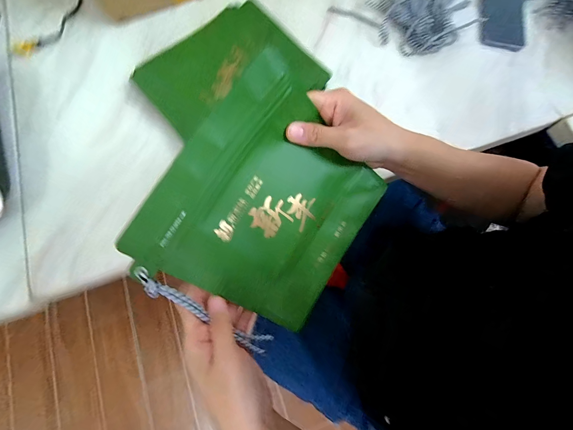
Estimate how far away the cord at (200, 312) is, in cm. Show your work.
Edges: (132, 270), (266, 341)
Actual span ≈ 13.5 cm
Span in the image = √((266 - 132)² + (341 - 270)²) = 152 px
Focal length ≈ 260 px
Distance from the camera = focal length · actual span / span in the image = 260 · 13.5 / 152 = 23.1 cm
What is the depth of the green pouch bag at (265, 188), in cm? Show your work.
Edges: (280, 52), (153, 274)
Actual span ≈ 24.8 cm
Span in the image = √((280 - 153)² + (274 - 52)²) = 256 px
Distance from the camera = focal length · actual span / span in the image = 260 · 24.8 / 256 = 25.2 cm
